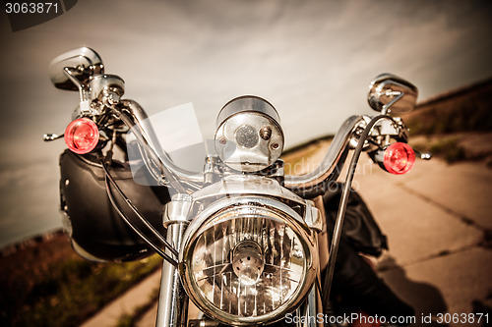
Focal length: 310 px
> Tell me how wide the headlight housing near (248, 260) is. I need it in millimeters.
172 millimeters.
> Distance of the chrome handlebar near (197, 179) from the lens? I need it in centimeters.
47.5 centimeters.
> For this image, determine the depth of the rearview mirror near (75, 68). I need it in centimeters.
54.5 centimeters.
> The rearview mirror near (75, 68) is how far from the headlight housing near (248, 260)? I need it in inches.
17.9 inches.
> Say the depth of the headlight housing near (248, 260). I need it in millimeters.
381 millimeters.
